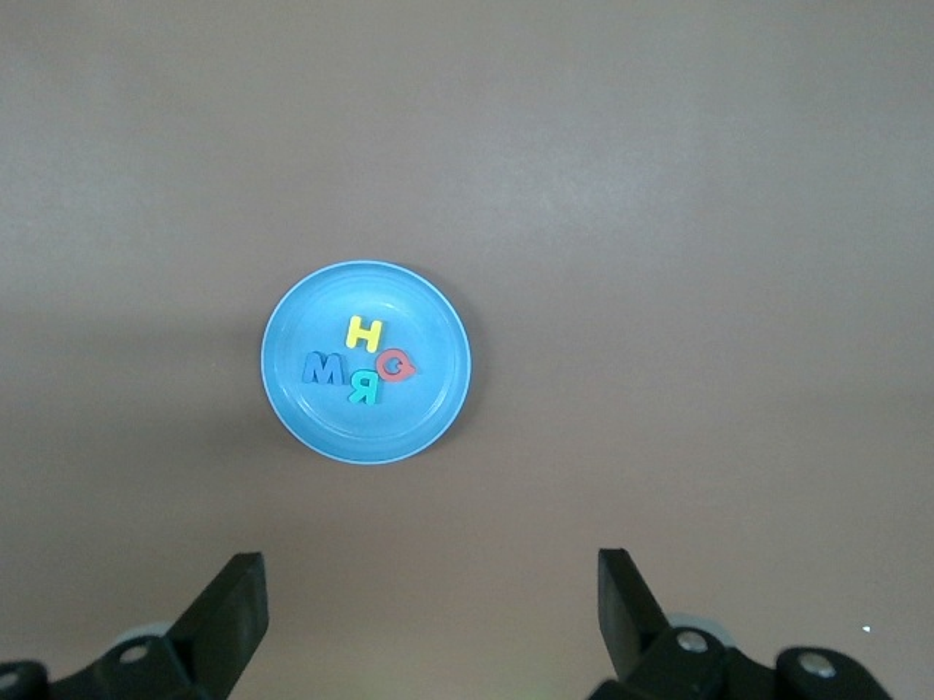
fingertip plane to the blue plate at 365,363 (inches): 15.4
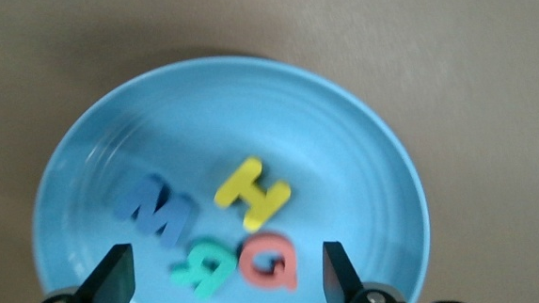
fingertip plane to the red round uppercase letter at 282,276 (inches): 1.2
